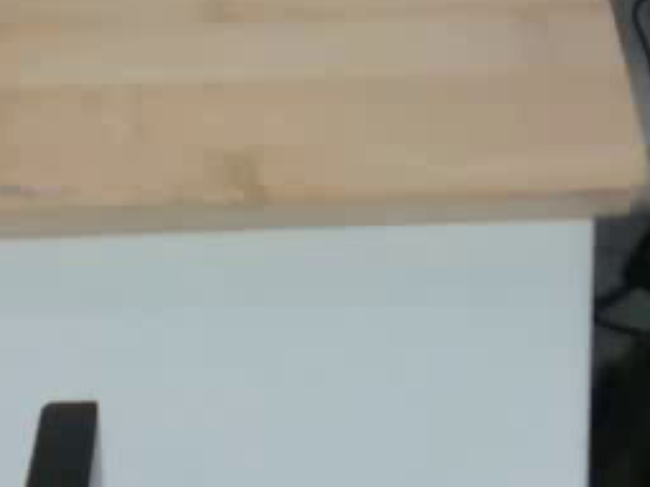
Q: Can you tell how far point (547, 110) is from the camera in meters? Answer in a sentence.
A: Relative to the camera, point (547, 110) sits at a depth of 0.523 m.
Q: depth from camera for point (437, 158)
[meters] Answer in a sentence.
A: From the lens, point (437, 158) is about 0.507 m away.
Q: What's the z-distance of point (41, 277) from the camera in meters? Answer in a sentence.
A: In this image, the depth of point (41, 277) is roughly 0.477 m.
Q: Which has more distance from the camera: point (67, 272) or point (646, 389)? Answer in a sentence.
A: Depth comparison of point (646, 389) and point (67, 272): the farther is point (646, 389).
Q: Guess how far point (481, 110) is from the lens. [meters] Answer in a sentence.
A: Point (481, 110) sits 0.519 m from the camera.
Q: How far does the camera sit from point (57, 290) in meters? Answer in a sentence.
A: In camera coordinates, point (57, 290) has a depth of 0.475 m.
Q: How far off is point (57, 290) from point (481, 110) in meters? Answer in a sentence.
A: The actual distance between point (481, 110) and point (57, 290) is close to 0.154 m.
